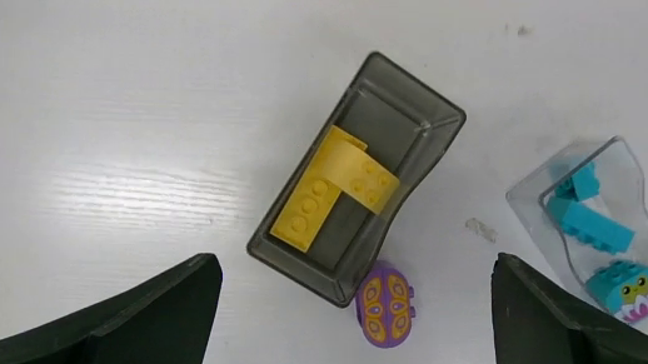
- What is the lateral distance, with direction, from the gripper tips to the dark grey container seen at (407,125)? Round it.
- 4 cm right
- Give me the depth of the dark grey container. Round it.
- 40 cm
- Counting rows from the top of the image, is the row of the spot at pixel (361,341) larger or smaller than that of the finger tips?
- larger
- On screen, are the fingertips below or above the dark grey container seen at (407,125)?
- below
